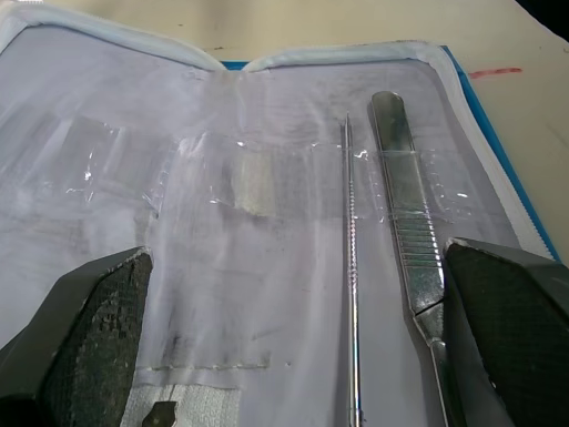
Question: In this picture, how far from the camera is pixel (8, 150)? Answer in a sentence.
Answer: That's 11.9 cm.

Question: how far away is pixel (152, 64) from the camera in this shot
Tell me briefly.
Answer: Around 16.3 cm.

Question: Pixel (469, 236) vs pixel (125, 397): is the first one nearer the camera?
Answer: Nope

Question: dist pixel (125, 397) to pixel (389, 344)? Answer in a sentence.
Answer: My estimate is 5.3 cm.

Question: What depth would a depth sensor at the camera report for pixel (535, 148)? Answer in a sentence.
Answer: Pixel (535, 148) sits about 12.8 cm away.

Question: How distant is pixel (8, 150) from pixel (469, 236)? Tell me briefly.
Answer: Around 12.5 cm, point to point.

